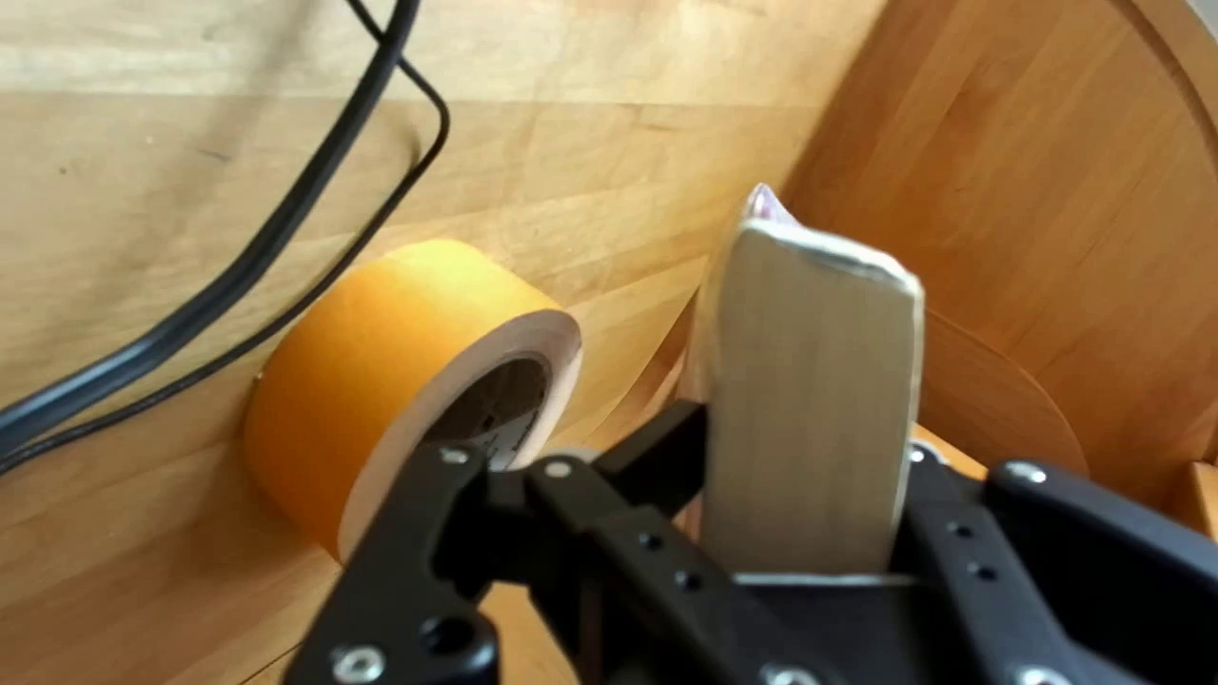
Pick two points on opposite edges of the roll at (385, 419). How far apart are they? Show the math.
Real size ≈ 10.9 cm
Opposite edges: (290, 515), (523, 282)
Size in pixels = √((523 - 290)² + (515 - 282)²) = 330 px
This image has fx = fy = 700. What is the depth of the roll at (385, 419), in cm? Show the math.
Depth = focal length · real size / size in pixels = 700 · 10.9 / 330 = 23.1 cm
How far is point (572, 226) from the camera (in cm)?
32.2
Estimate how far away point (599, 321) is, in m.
0.41
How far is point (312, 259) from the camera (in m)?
0.21
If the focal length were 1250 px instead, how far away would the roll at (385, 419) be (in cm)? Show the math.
Depth = focal length · real size / size in pixels = 1250 · 10.9 / 330 = 41.3 cm
